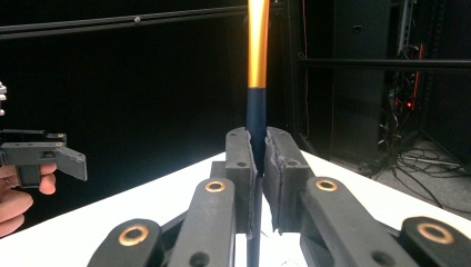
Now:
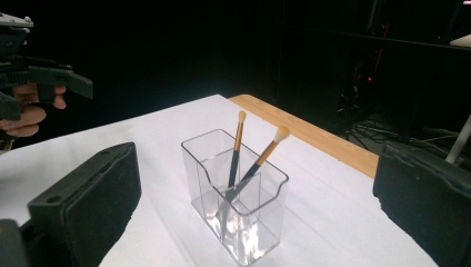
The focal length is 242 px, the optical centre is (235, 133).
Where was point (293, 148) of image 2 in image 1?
hidden
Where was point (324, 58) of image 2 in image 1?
[356, 88]
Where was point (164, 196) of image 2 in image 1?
out of view
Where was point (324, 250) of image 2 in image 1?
out of view
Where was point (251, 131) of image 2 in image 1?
hidden
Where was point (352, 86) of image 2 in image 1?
[391, 114]
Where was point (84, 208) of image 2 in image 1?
on the gripper
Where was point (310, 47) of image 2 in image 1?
[338, 78]
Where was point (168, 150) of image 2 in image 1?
hidden
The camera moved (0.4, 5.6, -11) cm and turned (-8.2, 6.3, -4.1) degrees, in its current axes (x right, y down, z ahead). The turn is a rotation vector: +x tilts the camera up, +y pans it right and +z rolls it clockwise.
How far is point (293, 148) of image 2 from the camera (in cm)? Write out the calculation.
Match in image 1: hidden, so can't triangulate
Depth: about 46.4 cm
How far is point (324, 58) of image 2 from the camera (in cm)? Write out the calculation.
Match in image 1: (356, 88)
Lens distortion: small
Without the rotation = (356, 88) rotated by (8.2, -6.3, 4.1) degrees = (332, 62)
Disparity in x = 332 - 324 = 8 px, too small to triangulate
Depth: about 157.9 cm
